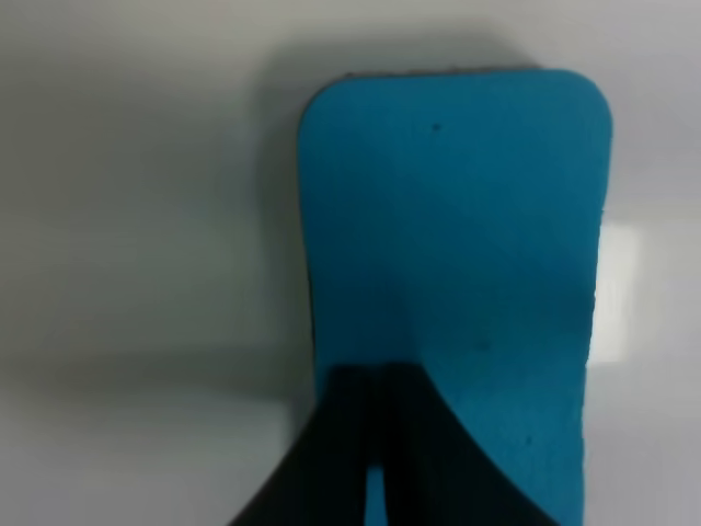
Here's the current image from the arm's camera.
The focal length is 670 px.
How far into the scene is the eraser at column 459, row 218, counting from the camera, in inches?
4.3 inches
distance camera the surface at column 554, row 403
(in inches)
4.6 inches
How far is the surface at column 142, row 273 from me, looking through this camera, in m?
0.116 meters
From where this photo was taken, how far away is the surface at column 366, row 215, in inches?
4.2 inches
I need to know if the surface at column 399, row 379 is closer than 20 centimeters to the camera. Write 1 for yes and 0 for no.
1
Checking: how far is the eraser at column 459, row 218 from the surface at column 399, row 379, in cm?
2.8 centimeters
